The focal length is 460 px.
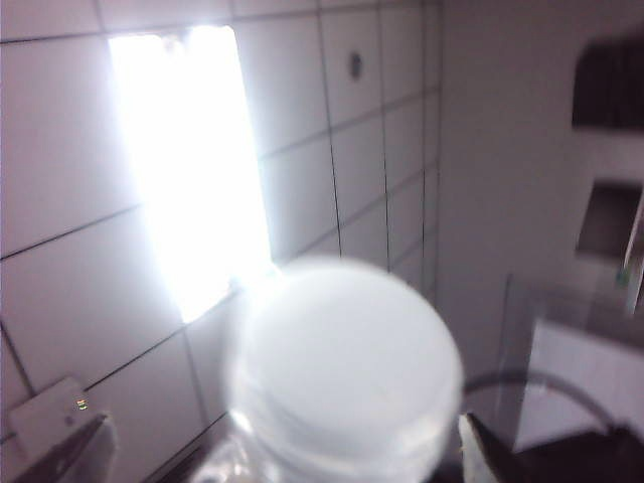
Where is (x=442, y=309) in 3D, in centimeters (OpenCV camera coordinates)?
(102.5, 62.2, 410.3)

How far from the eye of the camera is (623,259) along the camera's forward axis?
9.906ft

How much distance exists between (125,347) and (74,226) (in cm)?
52.4

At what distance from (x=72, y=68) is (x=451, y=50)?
271.0 cm

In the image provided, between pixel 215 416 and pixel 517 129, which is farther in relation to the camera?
pixel 517 129

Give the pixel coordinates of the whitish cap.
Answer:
(347, 373)

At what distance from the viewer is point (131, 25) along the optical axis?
1.650m

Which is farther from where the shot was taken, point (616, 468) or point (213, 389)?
point (213, 389)

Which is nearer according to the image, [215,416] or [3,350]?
[3,350]

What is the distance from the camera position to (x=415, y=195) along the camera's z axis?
3.537m

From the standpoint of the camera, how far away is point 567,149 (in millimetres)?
3075

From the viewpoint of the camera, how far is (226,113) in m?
2.038

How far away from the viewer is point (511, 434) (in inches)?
150.49

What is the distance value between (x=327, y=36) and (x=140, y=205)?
1.417m

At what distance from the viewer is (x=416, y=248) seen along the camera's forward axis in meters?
3.691

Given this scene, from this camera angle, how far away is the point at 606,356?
3223mm

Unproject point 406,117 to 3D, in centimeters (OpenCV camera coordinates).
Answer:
(55.7, -87.5, 326.3)

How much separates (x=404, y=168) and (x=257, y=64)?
1.528m
